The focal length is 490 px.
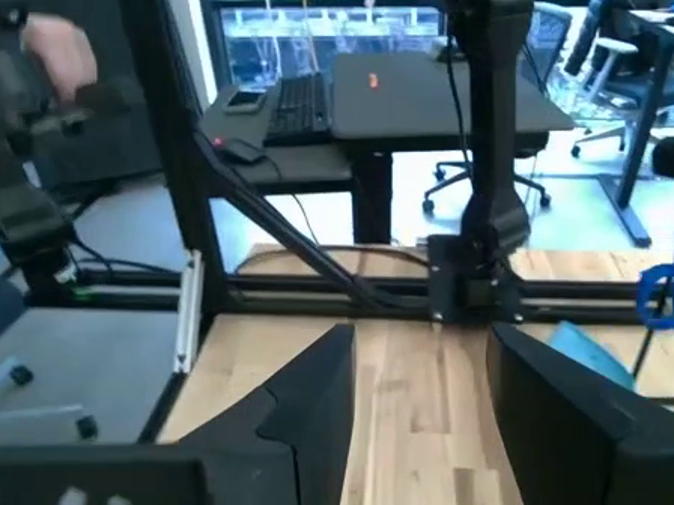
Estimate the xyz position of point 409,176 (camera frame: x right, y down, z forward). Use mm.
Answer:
(463, -475, 3038)

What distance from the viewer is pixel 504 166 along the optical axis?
54.9 cm

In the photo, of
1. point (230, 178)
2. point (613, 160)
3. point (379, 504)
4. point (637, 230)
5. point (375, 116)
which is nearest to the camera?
point (379, 504)

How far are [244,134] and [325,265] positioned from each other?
0.559 m

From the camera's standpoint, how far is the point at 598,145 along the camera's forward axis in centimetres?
341.7

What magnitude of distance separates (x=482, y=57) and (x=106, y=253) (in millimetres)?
2363

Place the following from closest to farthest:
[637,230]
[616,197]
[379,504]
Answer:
[379,504], [637,230], [616,197]

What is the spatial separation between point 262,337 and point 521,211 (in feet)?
1.233

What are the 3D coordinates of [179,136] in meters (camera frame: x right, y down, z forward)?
(-0.174, -0.130, 0.562)

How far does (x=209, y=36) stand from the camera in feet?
11.912

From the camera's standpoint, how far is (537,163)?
10.561ft

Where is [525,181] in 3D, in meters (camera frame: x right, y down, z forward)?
(1.157, -0.437, 2.896)

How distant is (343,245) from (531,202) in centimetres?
225.8

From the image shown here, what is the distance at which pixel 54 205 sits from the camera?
0.692m

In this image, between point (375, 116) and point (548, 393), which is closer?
point (548, 393)

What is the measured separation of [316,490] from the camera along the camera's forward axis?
0.227 ft

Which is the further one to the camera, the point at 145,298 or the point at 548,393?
the point at 145,298

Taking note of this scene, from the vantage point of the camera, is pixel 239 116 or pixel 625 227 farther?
pixel 625 227

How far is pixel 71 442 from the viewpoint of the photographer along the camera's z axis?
4.997 ft

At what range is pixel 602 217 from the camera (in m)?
2.565

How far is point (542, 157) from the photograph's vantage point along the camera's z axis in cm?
331.2

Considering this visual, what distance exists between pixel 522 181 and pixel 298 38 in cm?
192.9

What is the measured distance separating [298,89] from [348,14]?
8.228 ft
